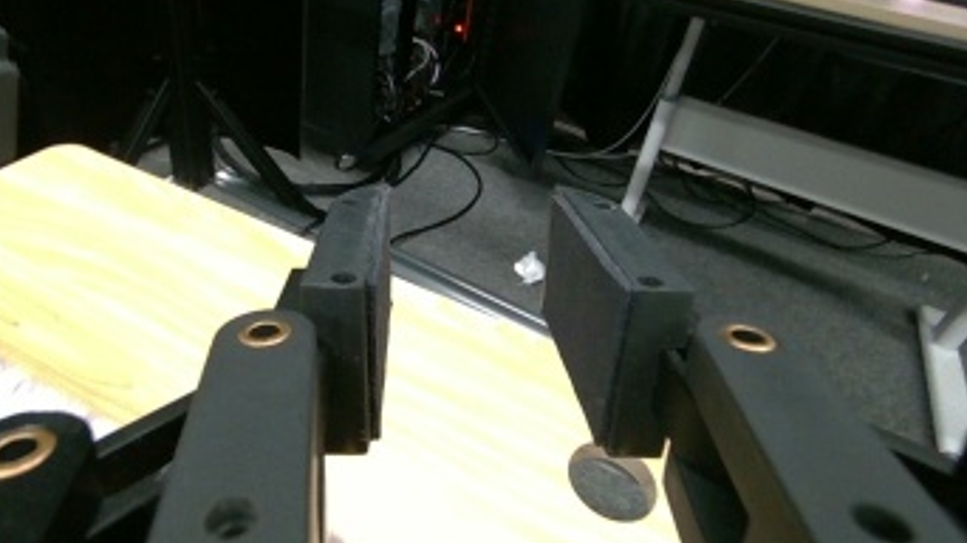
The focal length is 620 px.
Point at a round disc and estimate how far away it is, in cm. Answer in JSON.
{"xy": [612, 479], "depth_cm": 34.7}
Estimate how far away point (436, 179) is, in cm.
181.3
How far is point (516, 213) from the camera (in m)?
1.704
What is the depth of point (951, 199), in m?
1.295
